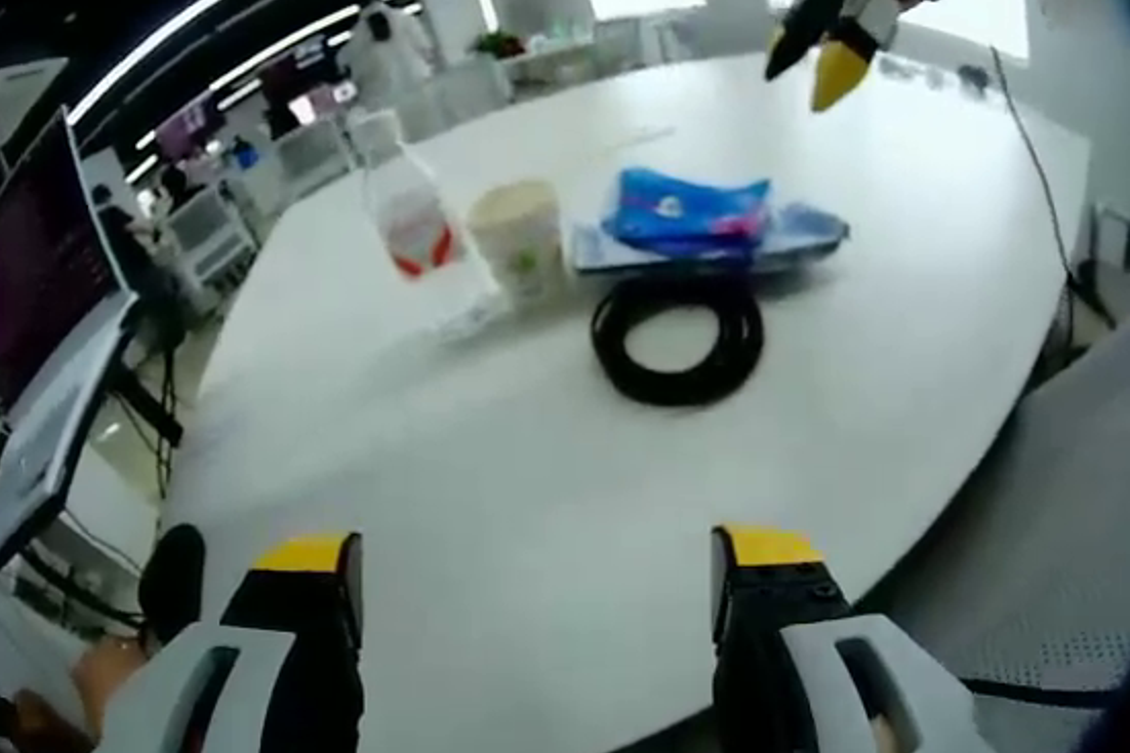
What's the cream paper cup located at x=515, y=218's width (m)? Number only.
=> 0.060
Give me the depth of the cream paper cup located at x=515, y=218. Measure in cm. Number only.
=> 28.3
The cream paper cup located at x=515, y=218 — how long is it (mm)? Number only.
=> 97
